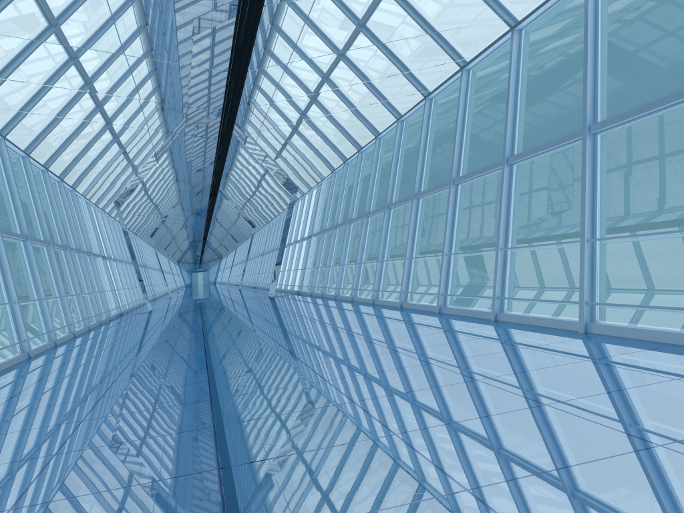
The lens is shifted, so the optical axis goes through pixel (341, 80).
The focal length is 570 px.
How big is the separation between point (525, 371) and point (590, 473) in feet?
7.37

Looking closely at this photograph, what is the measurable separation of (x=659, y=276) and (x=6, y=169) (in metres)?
44.3

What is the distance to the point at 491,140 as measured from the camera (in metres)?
38.8

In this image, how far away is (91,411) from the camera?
16.0 feet

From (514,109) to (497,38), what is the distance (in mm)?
1482

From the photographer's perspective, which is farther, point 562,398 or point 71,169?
point 71,169

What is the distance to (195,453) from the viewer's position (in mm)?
3361

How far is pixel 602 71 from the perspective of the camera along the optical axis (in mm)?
47378

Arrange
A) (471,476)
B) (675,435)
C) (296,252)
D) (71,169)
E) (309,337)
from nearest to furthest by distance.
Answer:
(471,476)
(675,435)
(309,337)
(71,169)
(296,252)

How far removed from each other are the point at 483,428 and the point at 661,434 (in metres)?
0.92

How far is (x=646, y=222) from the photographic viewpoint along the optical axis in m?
43.0

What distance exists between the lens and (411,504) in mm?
2351

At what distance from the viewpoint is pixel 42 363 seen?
8.87 meters

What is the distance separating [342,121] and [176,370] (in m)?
7.08

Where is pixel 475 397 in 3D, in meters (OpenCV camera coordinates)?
(0.93, 2.20, 3.93)

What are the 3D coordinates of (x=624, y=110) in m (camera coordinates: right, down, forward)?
(23.16, 2.49, 46.42)

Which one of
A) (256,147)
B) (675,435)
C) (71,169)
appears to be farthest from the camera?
(71,169)

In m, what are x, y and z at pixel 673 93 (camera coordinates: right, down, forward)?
(3.36, 0.14, 5.74)

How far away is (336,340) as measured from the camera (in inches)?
300

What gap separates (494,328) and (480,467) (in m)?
4.87

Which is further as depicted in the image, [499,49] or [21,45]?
[499,49]

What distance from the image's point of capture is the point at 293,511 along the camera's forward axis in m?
2.41

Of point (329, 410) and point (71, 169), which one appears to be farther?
point (71, 169)
